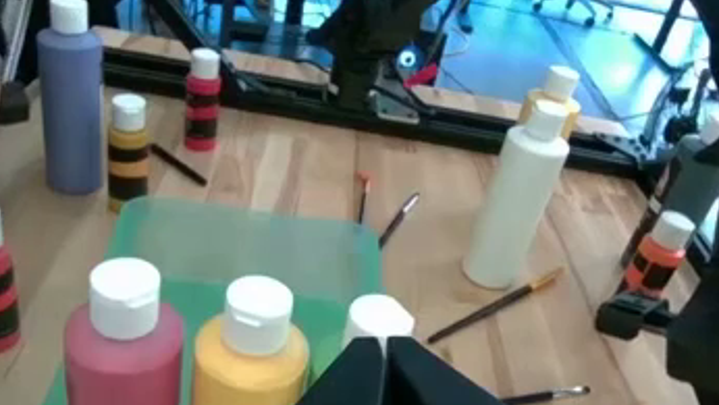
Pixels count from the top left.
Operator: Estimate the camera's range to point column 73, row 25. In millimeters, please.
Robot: That's 528 millimeters.
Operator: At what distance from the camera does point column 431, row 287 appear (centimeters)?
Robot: Roughly 57.7 centimeters from the viewpoint.
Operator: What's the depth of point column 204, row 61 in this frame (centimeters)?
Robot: Its depth is about 65.9 centimeters.
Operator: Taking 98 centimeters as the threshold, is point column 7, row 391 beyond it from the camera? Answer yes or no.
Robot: no
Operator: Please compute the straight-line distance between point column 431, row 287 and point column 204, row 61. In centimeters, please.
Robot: They're about 30.8 centimeters apart.
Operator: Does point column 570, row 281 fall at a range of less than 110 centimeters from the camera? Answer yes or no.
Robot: yes
